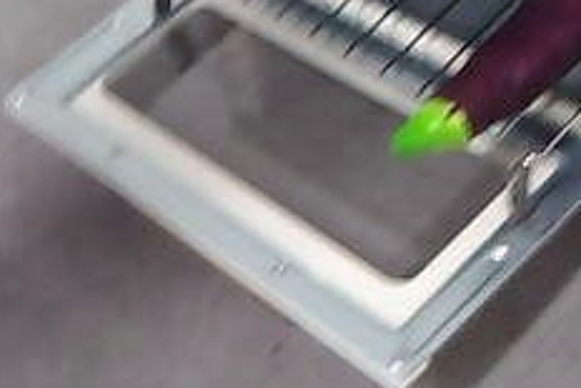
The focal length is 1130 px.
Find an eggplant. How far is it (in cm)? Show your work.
Location: (574, 6)
Opposite edges: (506, 20), (564, 72)
Apparent size = sqrt((564 - 506)^2 + (72 - 20)^2) = 78 px
Actual size: about 3.4 cm
Distance = focal length * actual size / apparent size = 1130 * 3.4 / 78 = 49.3 cm
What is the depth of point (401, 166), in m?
0.62
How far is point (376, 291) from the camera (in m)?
0.53
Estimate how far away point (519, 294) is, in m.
0.56
